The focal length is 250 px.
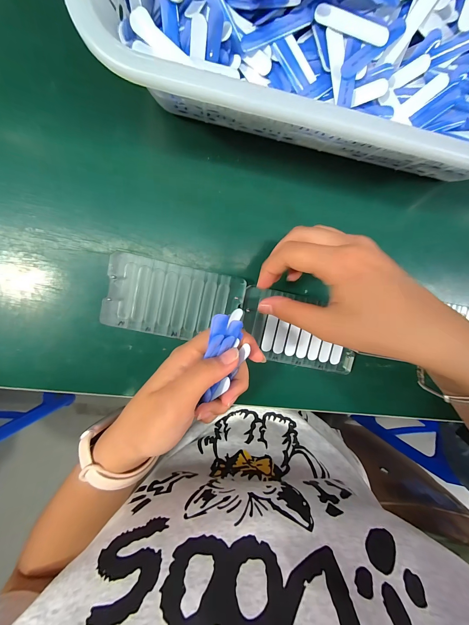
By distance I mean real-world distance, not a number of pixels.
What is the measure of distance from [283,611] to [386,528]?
0.084 meters

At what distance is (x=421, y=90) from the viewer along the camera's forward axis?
0.181m

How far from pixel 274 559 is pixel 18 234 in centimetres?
31.0

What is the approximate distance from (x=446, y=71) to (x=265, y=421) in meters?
0.339

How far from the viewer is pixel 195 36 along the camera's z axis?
16.2 centimetres

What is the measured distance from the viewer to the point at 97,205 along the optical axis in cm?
22.3

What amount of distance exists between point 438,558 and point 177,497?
170 mm

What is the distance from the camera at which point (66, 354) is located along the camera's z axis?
0.238 meters

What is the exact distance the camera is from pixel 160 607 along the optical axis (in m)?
0.127

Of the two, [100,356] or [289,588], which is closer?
[289,588]

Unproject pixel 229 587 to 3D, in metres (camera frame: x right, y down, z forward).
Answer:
(-0.003, 0.152, 0.136)

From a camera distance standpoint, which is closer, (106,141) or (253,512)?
(253,512)

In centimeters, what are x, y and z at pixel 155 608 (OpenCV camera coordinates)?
(-4.1, 15.3, 12.7)

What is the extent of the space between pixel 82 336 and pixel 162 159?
18.2 cm

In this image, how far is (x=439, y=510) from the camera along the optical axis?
2.100 ft

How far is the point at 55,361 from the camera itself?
9.29 inches

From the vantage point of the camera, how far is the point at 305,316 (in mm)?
177

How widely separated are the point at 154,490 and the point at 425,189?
0.374 m

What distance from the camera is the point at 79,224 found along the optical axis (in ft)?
0.733

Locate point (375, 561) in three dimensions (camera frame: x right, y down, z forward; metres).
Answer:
(0.083, 0.146, 0.144)

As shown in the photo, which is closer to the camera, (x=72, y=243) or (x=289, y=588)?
(x=289, y=588)
